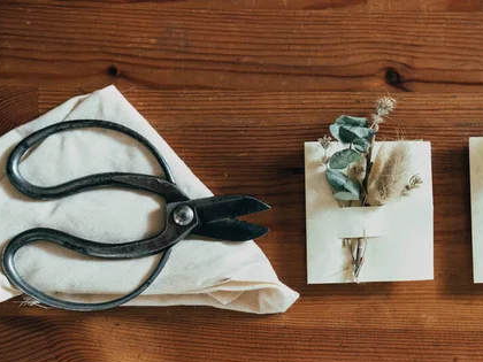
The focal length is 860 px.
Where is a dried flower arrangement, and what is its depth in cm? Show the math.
Position in the image: (365, 168)
Edges: (358, 280), (378, 99)
Size in the image = √((378 - 358)² + (280 - 99)²) = 182 px
Physical size ≈ 12.3 cm
Depth = focal length × physical size / size in the image = 860 × 12.3 / 182 = 58.1 cm
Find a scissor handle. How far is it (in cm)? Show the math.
Position in the image: (96, 252)
Edges: (6, 272), (197, 224)
Size in the image = √((197 - 6)² + (272 - 224)²) = 197 px
Physical size ≈ 12.9 cm
Depth = focal length × physical size / size in the image = 860 × 12.9 / 197 = 56.3 cm
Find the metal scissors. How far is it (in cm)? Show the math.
Position in the image: (158, 244)
Edges: (17, 235), (266, 209)
Size in the image = √((266 - 17)² + (235 - 209)²) = 250 px
Physical size ≈ 16.4 cm
Depth = focal length × physical size / size in the image = 860 × 16.4 / 250 = 56.4 cm
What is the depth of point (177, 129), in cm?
60.7
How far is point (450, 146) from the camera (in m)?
0.609
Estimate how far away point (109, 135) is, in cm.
58.8
